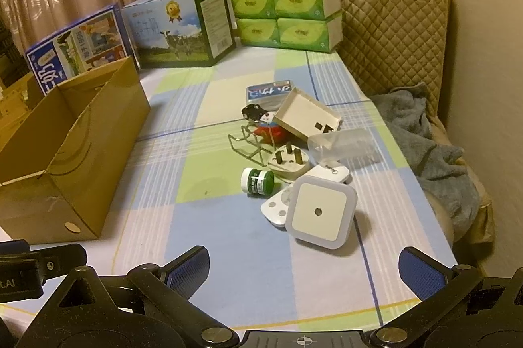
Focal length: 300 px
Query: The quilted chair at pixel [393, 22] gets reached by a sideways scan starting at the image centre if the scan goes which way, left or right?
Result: right
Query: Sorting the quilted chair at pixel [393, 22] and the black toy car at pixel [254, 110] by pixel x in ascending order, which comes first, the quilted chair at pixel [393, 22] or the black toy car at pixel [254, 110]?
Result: the black toy car
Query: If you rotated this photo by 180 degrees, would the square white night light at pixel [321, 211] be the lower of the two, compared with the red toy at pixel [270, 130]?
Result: no
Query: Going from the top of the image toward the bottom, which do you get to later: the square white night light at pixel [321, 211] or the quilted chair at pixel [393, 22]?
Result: the square white night light
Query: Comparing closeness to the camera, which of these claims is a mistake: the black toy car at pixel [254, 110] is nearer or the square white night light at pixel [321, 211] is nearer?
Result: the black toy car is nearer
